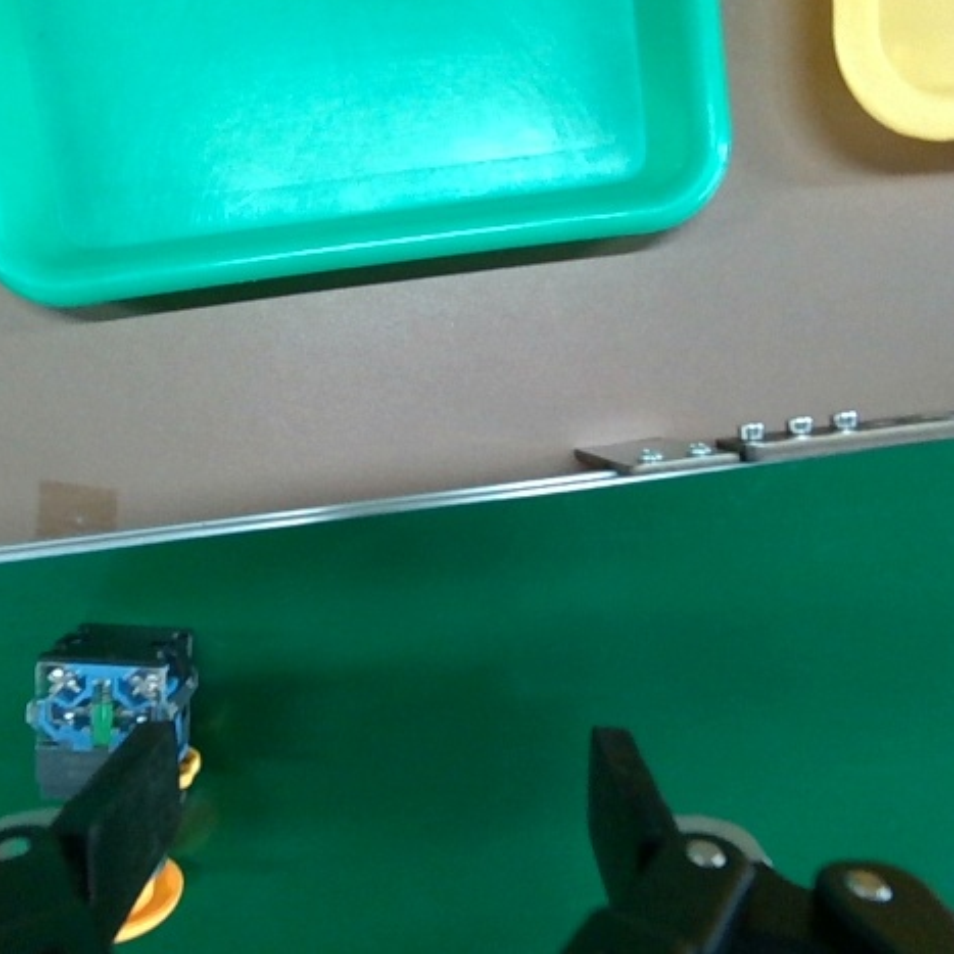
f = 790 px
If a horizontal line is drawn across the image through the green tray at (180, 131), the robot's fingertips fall below it.
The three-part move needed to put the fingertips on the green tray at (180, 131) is 8.0 cm left, 16.4 cm up and 13.3 cm forward.
